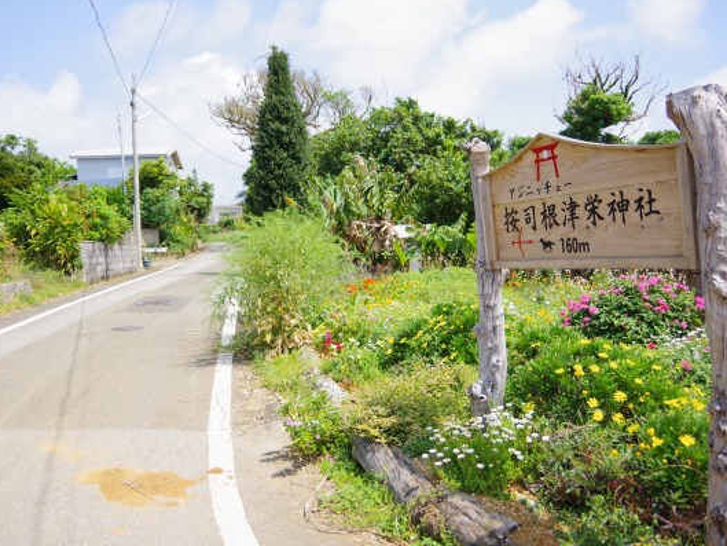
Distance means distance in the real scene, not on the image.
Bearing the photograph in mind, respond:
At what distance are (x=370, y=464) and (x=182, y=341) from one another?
19.1ft

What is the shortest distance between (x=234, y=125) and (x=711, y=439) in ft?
130

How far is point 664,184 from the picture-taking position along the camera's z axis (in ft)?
10.6

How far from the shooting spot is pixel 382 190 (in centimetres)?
1524

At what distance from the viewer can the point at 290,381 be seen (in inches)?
263

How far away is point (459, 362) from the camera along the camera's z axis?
5.81m

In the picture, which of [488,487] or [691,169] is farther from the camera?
[488,487]

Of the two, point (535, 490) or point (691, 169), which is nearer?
point (691, 169)

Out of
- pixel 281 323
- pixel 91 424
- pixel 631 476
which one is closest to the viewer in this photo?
pixel 631 476

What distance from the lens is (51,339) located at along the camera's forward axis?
9.51 m

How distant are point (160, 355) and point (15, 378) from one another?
6.20ft

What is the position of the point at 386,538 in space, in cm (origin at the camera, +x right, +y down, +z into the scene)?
(14, 165, 366)

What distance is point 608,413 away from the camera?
13.7 feet

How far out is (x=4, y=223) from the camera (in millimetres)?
16399

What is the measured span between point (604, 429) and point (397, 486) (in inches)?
55.7

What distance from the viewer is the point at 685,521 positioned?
10.6ft

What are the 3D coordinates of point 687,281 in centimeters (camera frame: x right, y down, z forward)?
(532, 13, 981)

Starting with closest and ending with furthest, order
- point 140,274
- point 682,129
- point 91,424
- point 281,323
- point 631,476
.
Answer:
point 682,129 → point 631,476 → point 91,424 → point 281,323 → point 140,274

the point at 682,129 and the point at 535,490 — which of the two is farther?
the point at 535,490

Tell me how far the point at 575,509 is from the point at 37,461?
13.5ft

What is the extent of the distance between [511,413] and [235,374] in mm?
4012

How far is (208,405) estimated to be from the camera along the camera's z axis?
6.29m

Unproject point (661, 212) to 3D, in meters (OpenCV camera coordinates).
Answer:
(1.63, -0.33, 3.25)
